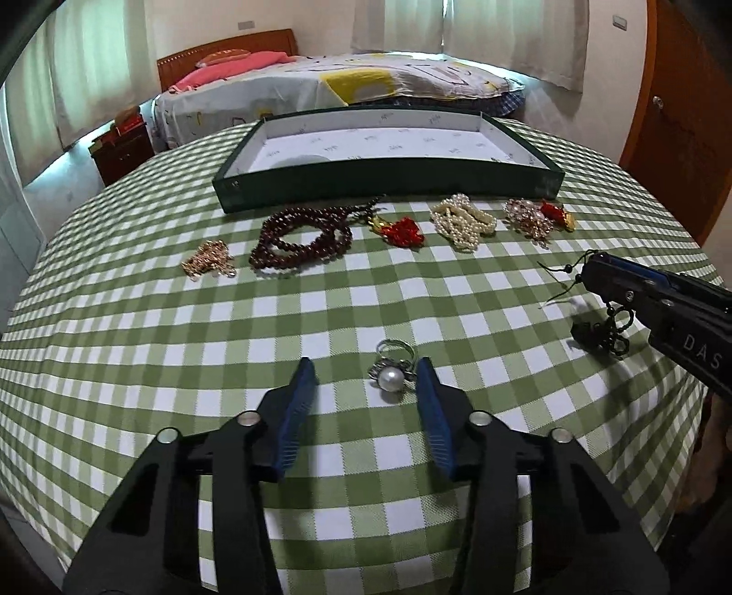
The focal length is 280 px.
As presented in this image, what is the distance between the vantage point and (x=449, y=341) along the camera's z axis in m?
0.138

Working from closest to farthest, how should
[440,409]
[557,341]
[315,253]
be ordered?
[440,409] < [557,341] < [315,253]

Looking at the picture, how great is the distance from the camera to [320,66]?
673mm

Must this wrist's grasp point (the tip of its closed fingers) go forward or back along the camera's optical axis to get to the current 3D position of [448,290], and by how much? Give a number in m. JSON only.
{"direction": "forward", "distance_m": 0.030}

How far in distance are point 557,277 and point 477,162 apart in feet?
0.368

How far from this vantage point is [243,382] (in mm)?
124

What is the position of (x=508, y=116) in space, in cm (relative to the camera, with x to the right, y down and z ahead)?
(89.3, -111.7, 133.9)

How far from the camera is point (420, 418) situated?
0.372 ft

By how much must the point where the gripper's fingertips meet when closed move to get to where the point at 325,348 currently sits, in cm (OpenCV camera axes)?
(-2.0, -0.9, 0.6)

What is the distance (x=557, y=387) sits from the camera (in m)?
0.115

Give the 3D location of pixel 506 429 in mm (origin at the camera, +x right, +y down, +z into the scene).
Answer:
(41, 39, 69)

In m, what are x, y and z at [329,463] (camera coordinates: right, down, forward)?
(-0.015, 0.069, 0.101)

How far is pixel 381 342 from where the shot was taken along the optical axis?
13.9cm

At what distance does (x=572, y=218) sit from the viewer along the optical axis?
204mm

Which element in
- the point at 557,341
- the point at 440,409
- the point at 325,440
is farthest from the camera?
the point at 557,341

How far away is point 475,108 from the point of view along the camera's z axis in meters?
0.922

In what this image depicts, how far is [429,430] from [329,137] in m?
0.361

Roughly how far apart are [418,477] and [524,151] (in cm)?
34.4

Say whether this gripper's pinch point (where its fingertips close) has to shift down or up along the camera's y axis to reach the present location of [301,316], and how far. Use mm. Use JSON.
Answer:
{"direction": "up", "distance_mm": 23}

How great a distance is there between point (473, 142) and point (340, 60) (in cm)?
128.6

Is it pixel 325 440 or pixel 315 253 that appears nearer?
pixel 325 440

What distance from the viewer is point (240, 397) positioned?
4.69 inches

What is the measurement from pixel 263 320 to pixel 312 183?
0.398ft

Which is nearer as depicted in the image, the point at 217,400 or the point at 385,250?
the point at 217,400

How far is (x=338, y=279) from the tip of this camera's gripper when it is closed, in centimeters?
5.9

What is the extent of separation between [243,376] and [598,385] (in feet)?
0.629
